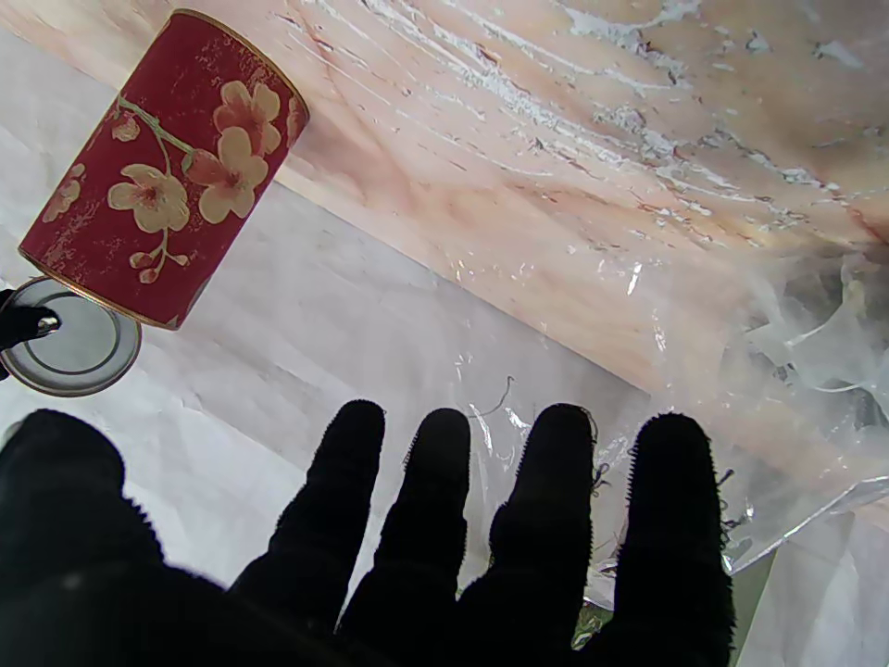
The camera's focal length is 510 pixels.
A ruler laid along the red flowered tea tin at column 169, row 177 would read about 169mm.
